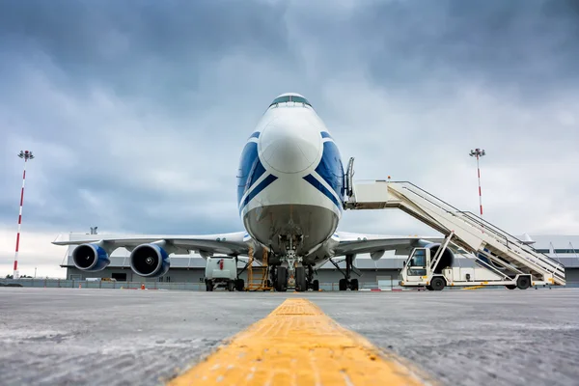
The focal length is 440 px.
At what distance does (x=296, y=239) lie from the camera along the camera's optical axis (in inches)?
474

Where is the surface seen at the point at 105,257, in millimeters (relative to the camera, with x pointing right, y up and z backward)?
(-7026, -2453, -16656)

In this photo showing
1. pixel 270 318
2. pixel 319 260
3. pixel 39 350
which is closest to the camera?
pixel 39 350

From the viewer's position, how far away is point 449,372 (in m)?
1.22

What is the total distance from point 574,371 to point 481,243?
50.9 feet

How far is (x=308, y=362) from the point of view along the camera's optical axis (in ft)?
4.21

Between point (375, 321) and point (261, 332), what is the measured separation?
949 mm

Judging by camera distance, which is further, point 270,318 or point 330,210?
point 330,210

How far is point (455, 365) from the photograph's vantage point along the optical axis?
4.33ft

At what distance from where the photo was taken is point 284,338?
6.21 feet

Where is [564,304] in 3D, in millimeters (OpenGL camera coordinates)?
(3325, -1350, -5277)

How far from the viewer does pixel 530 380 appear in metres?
1.14

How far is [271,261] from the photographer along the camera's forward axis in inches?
616

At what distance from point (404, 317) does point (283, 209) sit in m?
7.64

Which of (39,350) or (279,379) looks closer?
(279,379)

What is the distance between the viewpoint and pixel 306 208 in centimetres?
1078

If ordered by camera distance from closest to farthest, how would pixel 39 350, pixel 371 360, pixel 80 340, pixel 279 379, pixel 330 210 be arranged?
pixel 279 379 < pixel 371 360 < pixel 39 350 < pixel 80 340 < pixel 330 210

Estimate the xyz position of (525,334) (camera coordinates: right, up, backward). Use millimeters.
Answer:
(1171, -701, -2162)

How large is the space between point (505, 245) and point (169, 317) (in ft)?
50.3

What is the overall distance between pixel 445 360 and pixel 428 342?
17.7 inches

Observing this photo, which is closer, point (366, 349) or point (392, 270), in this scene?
point (366, 349)

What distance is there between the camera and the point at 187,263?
130 feet

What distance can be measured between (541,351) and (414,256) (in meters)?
14.9
